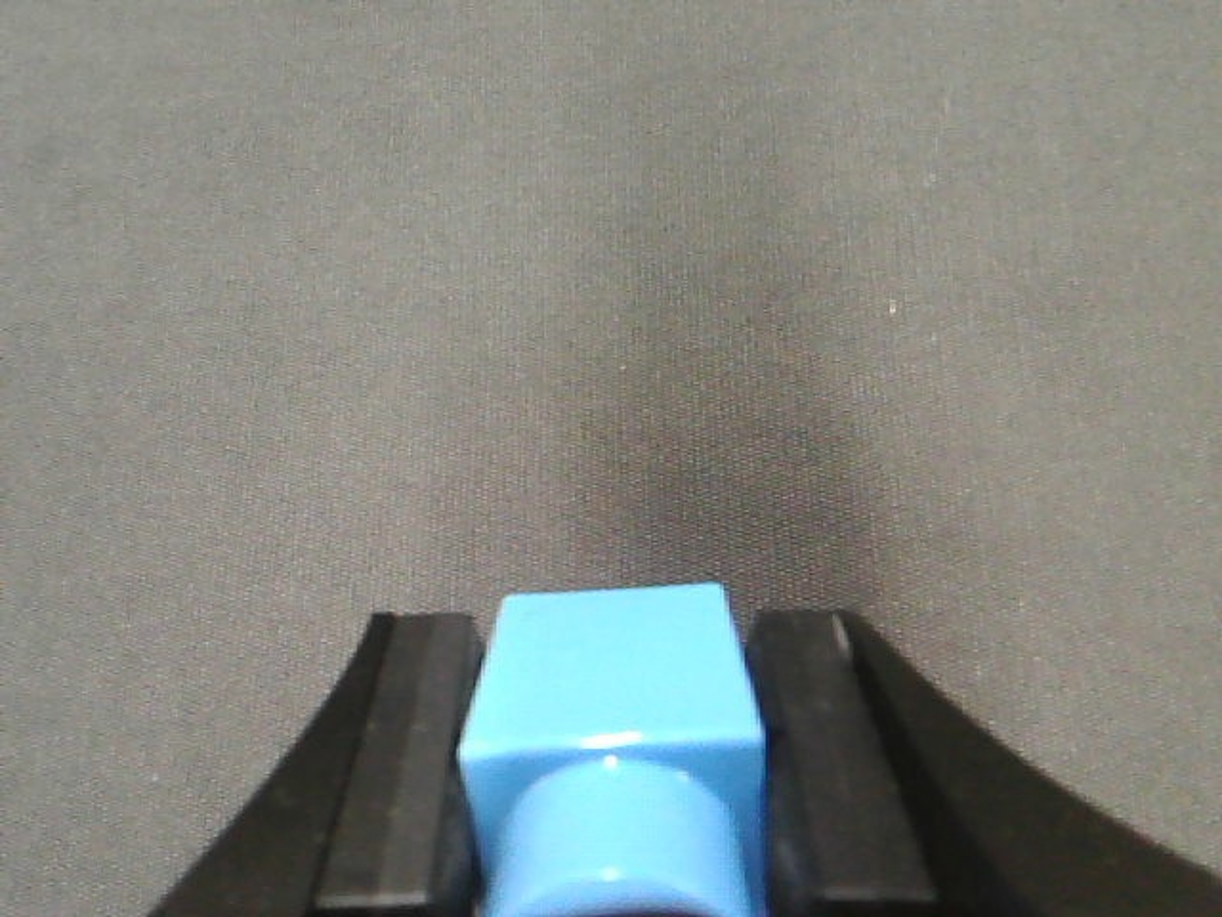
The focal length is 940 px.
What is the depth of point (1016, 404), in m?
0.305
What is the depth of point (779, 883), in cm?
8.1
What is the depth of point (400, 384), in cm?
32.7
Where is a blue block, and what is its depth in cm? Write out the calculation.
Pixel: (613, 744)
Opposite edges: (459, 750), (762, 750)
Span in pixels = 762 - 459 = 303 px
True span ~ 2.7 cm
Distance from the camera = focal length * true span / span in pixels = 940 * 2.7 / 303 = 8.4 cm
